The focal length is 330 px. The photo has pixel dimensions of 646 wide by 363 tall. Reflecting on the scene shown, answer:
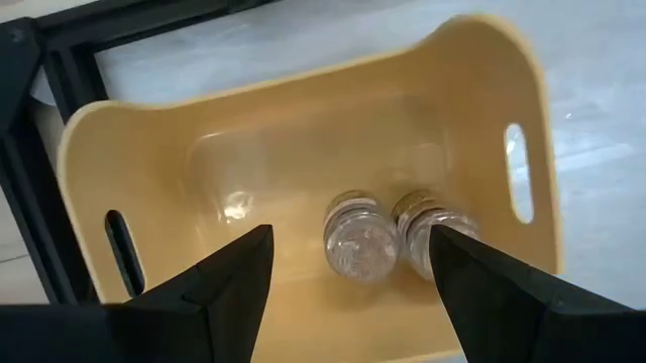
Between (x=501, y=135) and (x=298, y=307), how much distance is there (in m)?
0.146

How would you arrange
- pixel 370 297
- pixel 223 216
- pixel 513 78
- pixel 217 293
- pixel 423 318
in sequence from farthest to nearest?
pixel 223 216 → pixel 370 297 → pixel 423 318 → pixel 513 78 → pixel 217 293

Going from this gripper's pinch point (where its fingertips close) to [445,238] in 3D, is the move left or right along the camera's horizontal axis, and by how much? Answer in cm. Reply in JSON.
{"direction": "right", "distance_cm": 2.4}

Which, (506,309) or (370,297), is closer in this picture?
(506,309)

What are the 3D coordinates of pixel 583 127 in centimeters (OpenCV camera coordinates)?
(16.2, -3.6, 20.3)

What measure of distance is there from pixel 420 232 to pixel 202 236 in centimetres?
14.2

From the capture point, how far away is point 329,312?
0.188m

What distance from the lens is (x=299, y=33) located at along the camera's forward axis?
0.650 ft

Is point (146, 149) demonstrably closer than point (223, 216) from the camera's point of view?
Yes

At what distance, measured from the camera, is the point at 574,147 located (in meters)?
0.205

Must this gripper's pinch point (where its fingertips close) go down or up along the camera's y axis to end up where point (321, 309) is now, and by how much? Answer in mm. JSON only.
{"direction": "down", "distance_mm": 54}

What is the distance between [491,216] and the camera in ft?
0.579

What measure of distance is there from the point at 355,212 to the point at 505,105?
86 millimetres

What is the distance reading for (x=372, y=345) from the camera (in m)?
0.159

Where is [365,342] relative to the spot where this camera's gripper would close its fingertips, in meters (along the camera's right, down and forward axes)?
(0.010, 0.060, 0.052)

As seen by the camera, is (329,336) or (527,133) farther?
(329,336)

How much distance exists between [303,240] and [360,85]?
0.106 m

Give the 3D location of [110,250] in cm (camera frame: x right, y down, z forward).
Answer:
(-10.2, 3.1, 15.4)

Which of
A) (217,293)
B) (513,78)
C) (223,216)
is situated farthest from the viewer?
(223,216)

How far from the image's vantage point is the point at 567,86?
198mm

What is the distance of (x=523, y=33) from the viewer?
194 mm

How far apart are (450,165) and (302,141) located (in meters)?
0.095

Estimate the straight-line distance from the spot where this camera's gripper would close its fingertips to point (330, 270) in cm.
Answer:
11.6

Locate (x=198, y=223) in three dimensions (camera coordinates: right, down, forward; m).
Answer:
(-0.084, 0.026, 0.217)

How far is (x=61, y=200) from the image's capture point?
0.221m

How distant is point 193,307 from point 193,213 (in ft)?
0.563

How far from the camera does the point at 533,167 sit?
13.9cm
